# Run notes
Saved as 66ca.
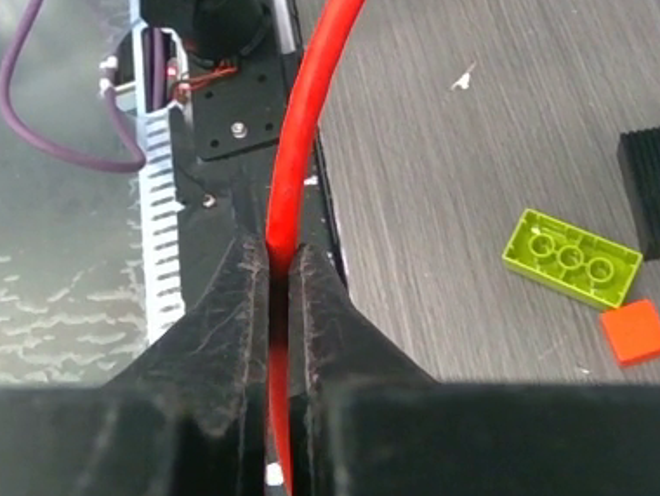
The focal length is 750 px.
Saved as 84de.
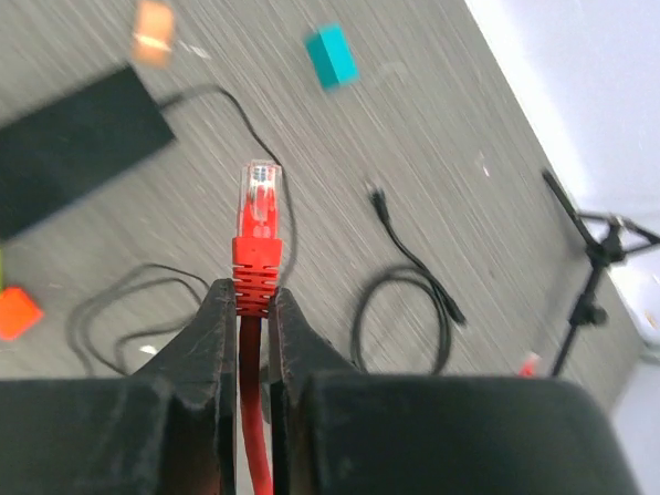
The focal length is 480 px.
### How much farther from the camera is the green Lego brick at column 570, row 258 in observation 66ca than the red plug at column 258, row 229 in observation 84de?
28 centimetres

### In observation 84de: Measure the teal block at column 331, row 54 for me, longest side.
~5 centimetres

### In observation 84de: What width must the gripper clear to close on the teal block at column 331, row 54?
~3 centimetres

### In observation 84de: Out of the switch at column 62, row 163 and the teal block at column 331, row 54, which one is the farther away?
the teal block

